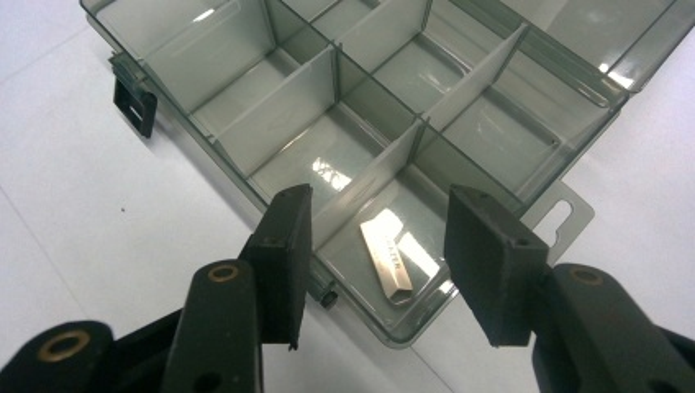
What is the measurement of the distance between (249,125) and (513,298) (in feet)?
0.365

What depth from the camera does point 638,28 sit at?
0.191 m

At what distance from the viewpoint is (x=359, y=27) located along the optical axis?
5.94 inches

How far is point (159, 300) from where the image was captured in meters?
0.155

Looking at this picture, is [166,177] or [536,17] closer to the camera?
[166,177]

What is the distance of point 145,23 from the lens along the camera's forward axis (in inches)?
7.94

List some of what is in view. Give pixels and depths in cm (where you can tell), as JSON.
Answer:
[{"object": "clear compartment box", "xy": [246, 154]}, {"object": "small metal strip", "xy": [389, 261], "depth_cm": 15.4}]

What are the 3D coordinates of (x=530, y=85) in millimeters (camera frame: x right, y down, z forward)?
(95, -57, 183)

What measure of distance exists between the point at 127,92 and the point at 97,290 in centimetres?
9.1

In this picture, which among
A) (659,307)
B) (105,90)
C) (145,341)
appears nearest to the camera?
(145,341)

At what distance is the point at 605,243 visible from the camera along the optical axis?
0.520 ft

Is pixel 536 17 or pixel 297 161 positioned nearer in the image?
pixel 297 161

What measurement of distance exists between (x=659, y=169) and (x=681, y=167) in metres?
0.010

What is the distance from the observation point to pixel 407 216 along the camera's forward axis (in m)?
0.163

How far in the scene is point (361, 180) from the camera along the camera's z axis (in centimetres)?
12.8

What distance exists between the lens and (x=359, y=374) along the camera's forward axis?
0.472 feet

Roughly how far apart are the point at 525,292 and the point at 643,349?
22 millimetres

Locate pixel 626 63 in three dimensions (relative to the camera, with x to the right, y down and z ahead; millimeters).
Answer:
(135, -64, 171)
